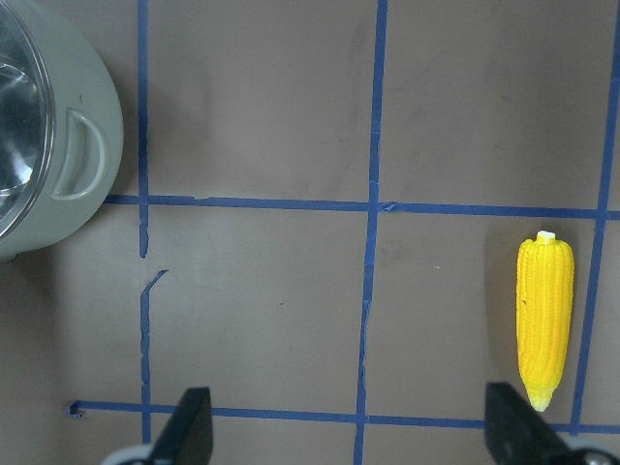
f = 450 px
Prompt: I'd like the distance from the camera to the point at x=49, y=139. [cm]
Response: 33.5 centimetres

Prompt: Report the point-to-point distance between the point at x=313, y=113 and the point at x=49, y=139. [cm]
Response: 23.9 centimetres

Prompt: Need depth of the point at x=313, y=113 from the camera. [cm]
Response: 45.9 centimetres

